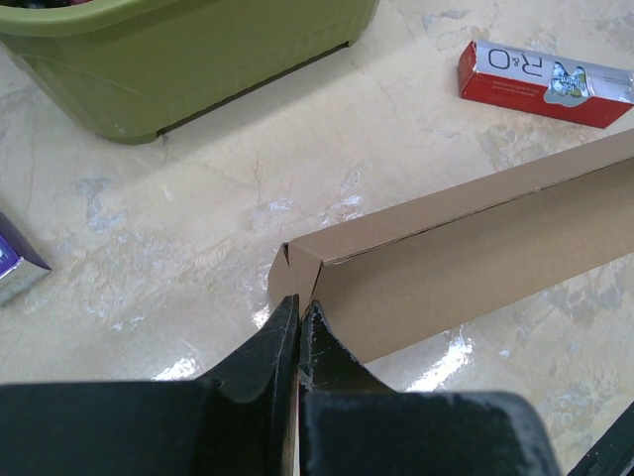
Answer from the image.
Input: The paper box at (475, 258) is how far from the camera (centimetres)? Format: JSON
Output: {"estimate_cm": 18.8}
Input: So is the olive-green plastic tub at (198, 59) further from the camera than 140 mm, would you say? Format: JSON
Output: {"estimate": true}
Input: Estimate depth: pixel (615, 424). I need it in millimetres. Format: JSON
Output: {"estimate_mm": 351}
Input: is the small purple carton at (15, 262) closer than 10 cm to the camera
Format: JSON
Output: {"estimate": false}
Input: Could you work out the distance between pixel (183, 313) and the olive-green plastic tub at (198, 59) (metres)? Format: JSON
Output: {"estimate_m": 0.208}
